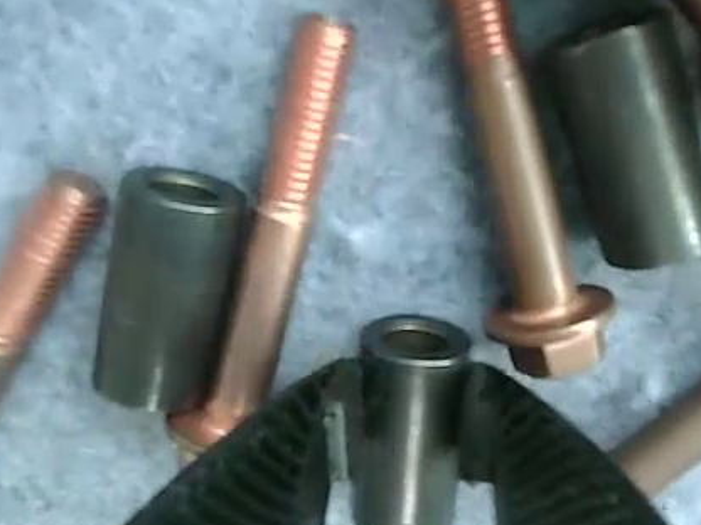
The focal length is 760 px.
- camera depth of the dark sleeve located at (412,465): 4.4 inches
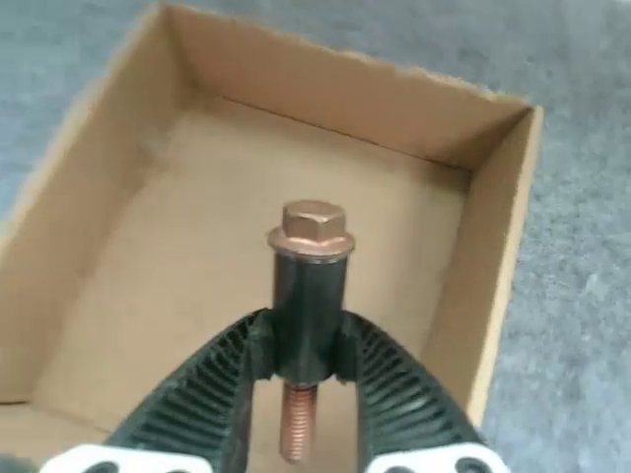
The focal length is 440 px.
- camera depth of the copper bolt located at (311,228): 3.9 inches
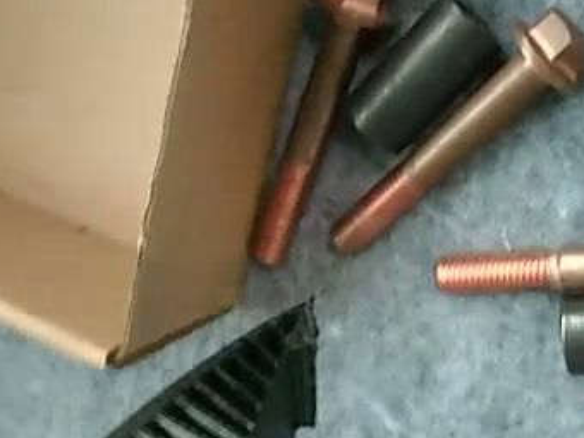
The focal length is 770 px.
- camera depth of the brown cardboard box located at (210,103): 6.5 inches
